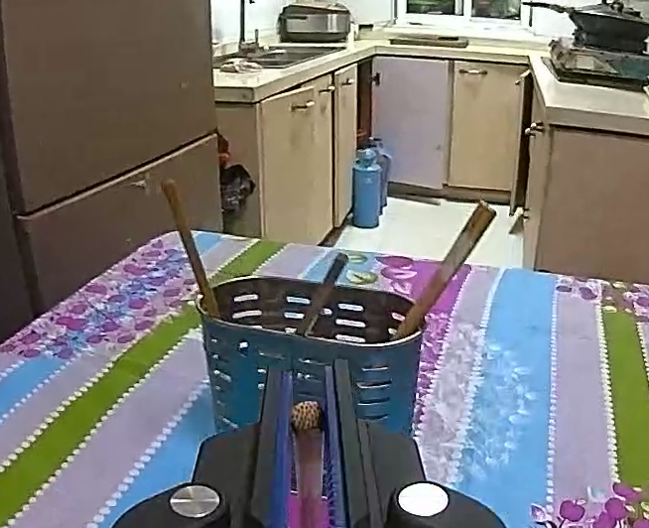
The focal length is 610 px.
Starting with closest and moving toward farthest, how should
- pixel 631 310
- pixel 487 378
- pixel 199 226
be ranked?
pixel 487 378, pixel 631 310, pixel 199 226

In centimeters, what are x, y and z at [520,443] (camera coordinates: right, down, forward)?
(16.1, 14.8, 47.1)

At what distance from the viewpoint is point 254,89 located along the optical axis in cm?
167.6

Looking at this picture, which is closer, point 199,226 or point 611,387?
point 611,387

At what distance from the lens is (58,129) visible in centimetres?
87.5

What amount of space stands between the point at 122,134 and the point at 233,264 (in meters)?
0.392

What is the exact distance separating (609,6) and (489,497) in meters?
2.090

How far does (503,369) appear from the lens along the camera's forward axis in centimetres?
56.7

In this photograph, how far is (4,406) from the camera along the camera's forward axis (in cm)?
50.4

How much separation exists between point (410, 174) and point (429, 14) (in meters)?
0.997

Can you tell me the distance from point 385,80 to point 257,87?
4.628ft

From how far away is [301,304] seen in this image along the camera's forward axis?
447 mm

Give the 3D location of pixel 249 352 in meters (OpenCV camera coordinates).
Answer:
(-0.048, 0.057, 0.389)

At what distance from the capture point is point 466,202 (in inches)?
121.60

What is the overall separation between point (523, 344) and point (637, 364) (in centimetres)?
12.4

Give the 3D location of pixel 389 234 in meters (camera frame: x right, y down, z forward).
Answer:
(0.292, -0.130, 2.743)

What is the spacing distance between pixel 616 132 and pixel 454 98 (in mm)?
1527

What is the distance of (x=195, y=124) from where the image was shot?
1.230 m

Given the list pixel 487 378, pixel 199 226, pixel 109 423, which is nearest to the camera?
pixel 109 423

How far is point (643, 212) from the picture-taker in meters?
1.470

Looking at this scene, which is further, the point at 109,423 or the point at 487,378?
the point at 487,378

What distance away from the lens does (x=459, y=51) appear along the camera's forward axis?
280.8cm
